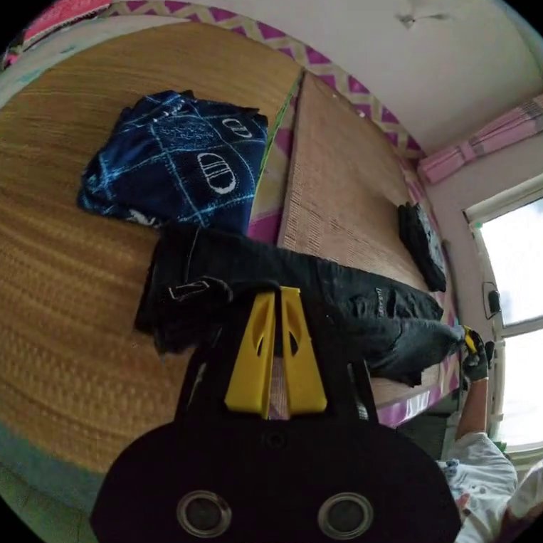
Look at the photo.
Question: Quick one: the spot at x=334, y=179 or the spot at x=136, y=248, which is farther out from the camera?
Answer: spot at x=334, y=179

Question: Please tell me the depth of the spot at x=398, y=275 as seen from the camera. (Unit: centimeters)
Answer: 74.0

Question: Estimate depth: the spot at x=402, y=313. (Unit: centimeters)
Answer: 65.6

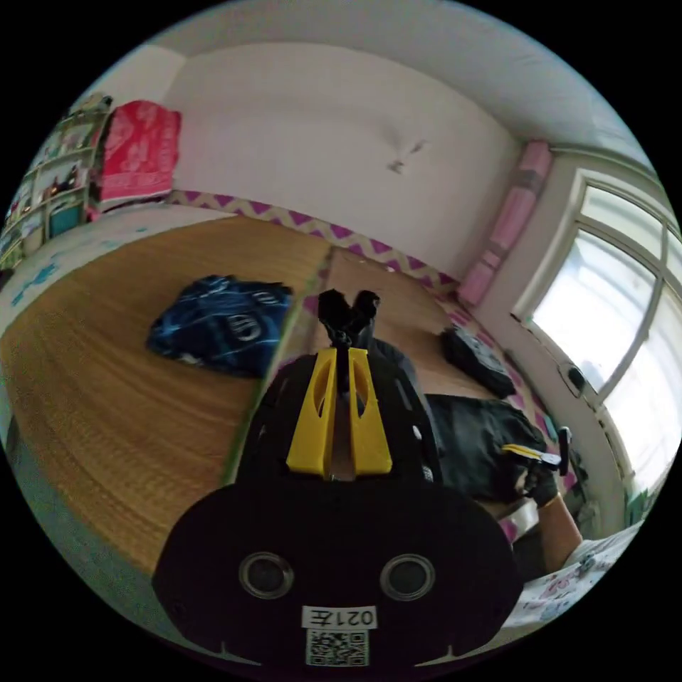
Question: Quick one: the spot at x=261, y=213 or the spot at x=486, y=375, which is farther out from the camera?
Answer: spot at x=261, y=213

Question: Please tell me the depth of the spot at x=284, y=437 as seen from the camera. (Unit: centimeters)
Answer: 6.9

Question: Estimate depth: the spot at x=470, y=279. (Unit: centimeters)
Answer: 197.8

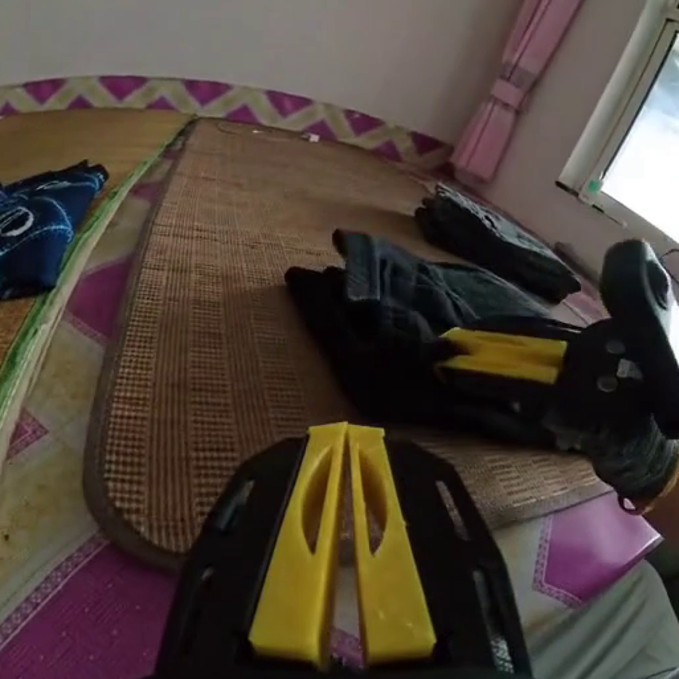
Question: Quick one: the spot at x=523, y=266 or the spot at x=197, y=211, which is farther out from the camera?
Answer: spot at x=523, y=266

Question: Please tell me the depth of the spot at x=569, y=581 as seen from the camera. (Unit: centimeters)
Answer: 29.1

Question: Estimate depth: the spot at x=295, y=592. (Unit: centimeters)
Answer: 6.2

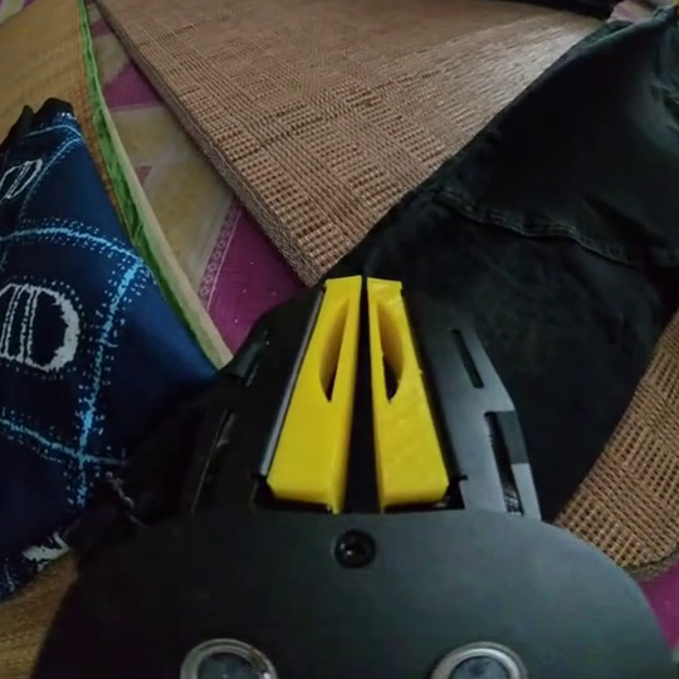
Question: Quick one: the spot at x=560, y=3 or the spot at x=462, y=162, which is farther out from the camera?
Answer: spot at x=560, y=3

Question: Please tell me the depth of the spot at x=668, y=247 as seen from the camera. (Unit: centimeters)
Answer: 25.1

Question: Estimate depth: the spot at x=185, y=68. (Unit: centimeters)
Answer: 37.8

